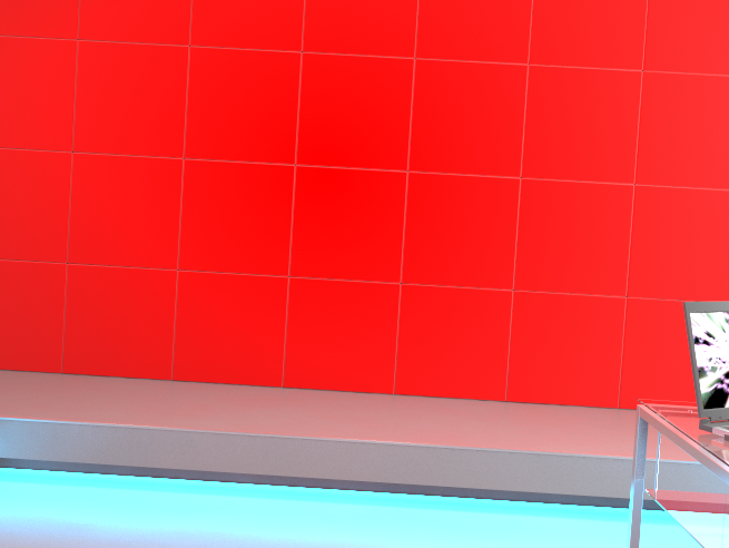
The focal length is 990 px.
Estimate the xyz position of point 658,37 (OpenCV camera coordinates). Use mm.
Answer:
(1285, -1038, 4366)

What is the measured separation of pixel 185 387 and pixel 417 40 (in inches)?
72.3

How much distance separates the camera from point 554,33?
14.3 feet

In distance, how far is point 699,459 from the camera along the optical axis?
2.19 metres

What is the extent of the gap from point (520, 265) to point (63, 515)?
220cm

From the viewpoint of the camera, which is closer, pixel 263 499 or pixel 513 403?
pixel 263 499

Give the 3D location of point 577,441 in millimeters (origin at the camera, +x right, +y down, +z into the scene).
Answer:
(812, 640, 3900)

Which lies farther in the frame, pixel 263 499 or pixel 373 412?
pixel 373 412

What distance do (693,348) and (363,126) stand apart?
2321mm

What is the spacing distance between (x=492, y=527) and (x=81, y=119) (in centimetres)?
243

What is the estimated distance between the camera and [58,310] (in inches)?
172

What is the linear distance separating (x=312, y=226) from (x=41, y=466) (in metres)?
1.51

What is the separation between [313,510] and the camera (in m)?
3.63

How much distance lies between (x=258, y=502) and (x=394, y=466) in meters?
0.52

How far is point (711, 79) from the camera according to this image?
4394 millimetres

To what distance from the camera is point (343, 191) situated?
14.4 feet

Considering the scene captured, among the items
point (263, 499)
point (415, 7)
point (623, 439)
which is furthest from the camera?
point (415, 7)

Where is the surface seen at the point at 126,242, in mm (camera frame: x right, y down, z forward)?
(-1066, -141, 4361)

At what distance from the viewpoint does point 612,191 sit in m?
4.43

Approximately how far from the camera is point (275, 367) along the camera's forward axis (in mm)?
4447

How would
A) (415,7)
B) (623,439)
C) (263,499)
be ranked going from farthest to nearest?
(415,7)
(623,439)
(263,499)

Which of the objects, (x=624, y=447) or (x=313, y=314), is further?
(x=313, y=314)

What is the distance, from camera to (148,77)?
4.29m
